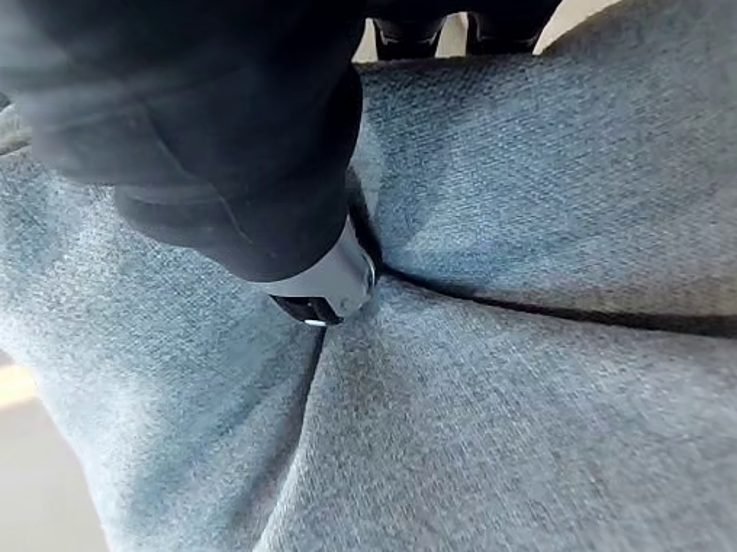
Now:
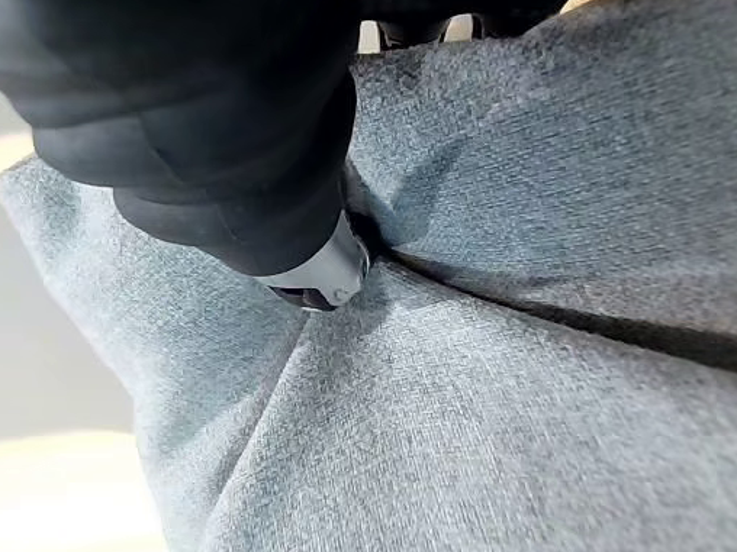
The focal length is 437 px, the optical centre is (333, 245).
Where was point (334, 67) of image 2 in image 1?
on the gripper
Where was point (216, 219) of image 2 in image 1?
on the gripper
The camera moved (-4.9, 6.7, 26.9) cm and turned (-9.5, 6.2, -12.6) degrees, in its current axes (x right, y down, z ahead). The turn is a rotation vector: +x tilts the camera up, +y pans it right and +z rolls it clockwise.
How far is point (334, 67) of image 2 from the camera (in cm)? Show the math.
Match in image 1: it moves with the camera, so can't triangulate
Estimated depth ≈ 6.0 cm
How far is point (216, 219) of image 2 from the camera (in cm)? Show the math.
Match in image 1: it moves with the camera, so can't triangulate
Estimated depth ≈ 6.7 cm
